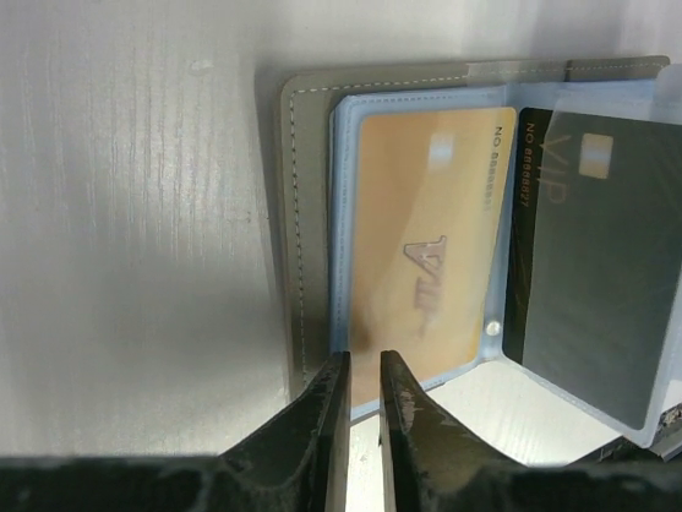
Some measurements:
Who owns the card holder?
The photo doesn't show who owns it, so I can't tell.
Can you tell how far the gold card located at [431, 232] is from the camera? Report lengths in cm. Reply in plain English.
The depth is 15.0 cm.
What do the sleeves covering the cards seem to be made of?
Clear, flexible plastic
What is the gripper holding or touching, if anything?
Nothing clearly visible
How long would the black card located at [603, 271] be if I held it up to a ruler? Report lengths in cm. Reply in plain English.
I'd say 8.2 cm.
